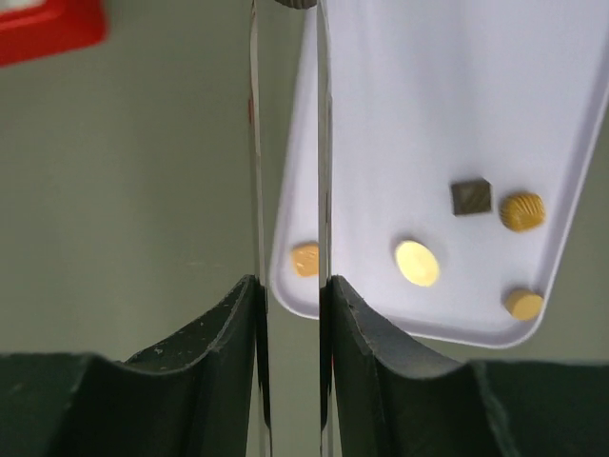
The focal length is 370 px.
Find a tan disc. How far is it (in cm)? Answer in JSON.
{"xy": [417, 264], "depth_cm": 29.3}
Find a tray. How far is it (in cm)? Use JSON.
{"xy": [453, 90], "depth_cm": 28.0}
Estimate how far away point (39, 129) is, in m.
0.303
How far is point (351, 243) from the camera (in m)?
0.304
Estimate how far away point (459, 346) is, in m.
0.318
